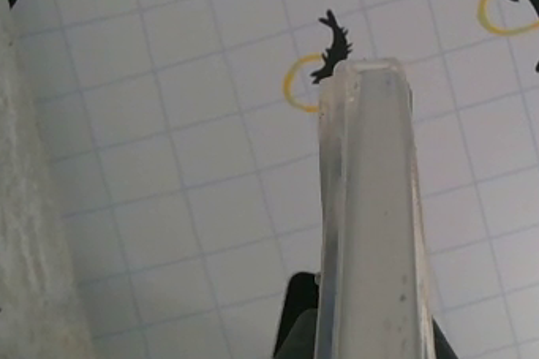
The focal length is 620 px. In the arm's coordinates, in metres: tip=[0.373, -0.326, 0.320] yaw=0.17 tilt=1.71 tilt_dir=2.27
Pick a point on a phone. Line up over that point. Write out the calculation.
Phone: pixel (370, 253)
Where the gripper would land: left of the picture
Error right in the picture ≈ -0.016 m (measured in the arm's xy plane; from this camera angle, the point appears right of the landing spot)
Error up in the picture ≈ -0.024 m
Picture right, in the arm's axes = (cos(yaw), sin(yaw)) = (cos(0.17), sin(0.17)) = (0.986, 0.169)
Picture up, in the arm's axes = (-sin(yaw), cos(yaw)) = (-0.169, 0.986)
Move = error right * picture right + error up * picture up = -0.016 * (0.986, 0.169) + (-0.024) * (-0.169, 0.986) = (-0.012, -0.026) m
Target = tip + move = (0.373, -0.326) + (-0.012, -0.026) = (0.361, -0.352) m
Distance to move = sqrt((-0.012)^2 + (-0.026)^2) = 0.029 m
Lined up to begin with (within 0.02 m)? 0.029 >= 0.02, so no
